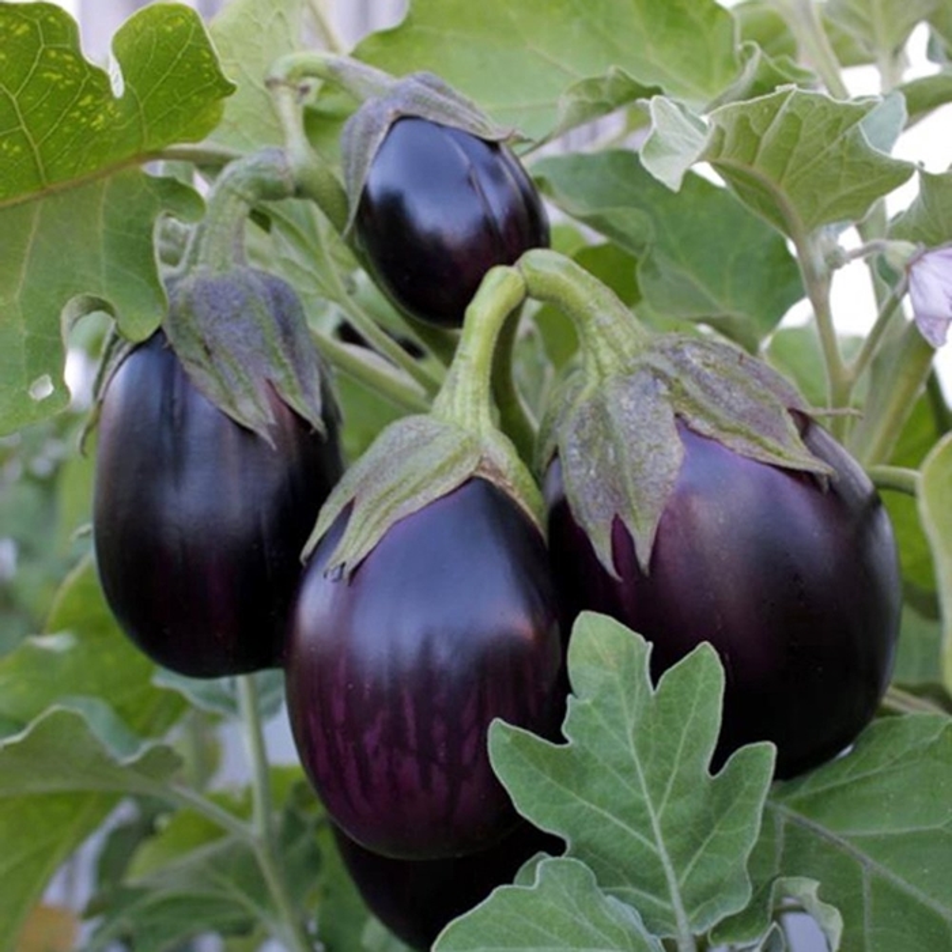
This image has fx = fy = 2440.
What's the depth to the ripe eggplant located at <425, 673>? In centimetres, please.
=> 60.4
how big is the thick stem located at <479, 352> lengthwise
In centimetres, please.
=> 4.4
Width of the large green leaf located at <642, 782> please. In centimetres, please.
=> 8.0
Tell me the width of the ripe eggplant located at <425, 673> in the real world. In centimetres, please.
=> 7.0
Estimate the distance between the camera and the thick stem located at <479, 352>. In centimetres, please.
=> 64.8
